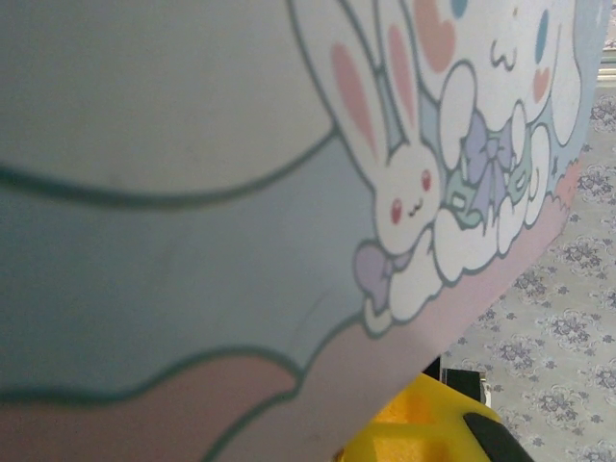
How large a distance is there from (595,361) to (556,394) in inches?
2.91

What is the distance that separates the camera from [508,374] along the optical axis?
1.946ft

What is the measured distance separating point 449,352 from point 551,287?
0.193 metres

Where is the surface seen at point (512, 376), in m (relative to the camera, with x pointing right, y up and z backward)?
(0.316, -0.230, -0.591)

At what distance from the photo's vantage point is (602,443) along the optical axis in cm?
53.4

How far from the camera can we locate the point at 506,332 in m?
0.604

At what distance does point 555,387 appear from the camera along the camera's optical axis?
0.566 metres

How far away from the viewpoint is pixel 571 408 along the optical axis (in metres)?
0.555

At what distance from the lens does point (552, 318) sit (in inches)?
22.95

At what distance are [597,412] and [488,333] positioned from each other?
6.81 inches

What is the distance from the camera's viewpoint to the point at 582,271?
57.8 cm

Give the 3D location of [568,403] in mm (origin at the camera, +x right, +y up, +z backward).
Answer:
(381, -257, -556)

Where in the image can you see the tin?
(242, 192)

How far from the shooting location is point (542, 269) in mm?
600

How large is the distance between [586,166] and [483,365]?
14.22 inches
